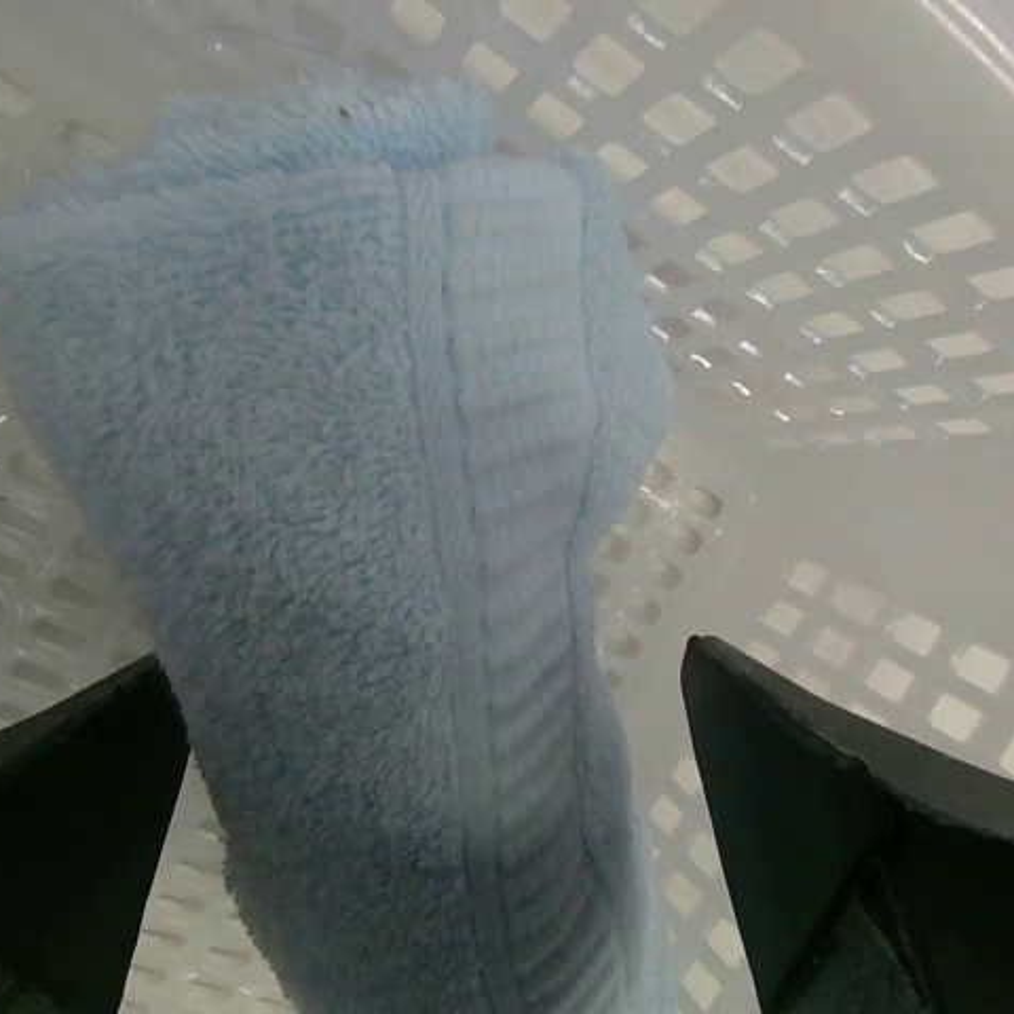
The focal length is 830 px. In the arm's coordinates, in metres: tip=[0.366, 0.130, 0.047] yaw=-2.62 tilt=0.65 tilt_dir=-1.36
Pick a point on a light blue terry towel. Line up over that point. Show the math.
Light blue terry towel: pixel (336, 370)
Going straight down, the gripper lands at: (443, 649)
Gap right in the image ≈ -0.021 m
Gap up in the image ≈ 0.052 m
Image right, in the arm's axes = (cos(yaw), sin(yaw)) = (cos(-2.62), sin(-2.62)) = (-0.867, -0.498)
Image up, in the arm's axes = (-sin(yaw), cos(yaw)) = (0.498, -0.867)
Move = gap right × image right + gap up × image up = -0.021 × (-0.867, -0.498) + 0.052 × (0.498, -0.867) = (0.044, -0.035) m
New position = tip + move = (0.366, 0.130) + (0.044, -0.035) = (0.410, 0.095) m
Length of the move = √(0.044² + (-0.035)²) = 0.056 m
Lined up before the move (within 0.02 m)? 0.056 ≥ 0.02, so no
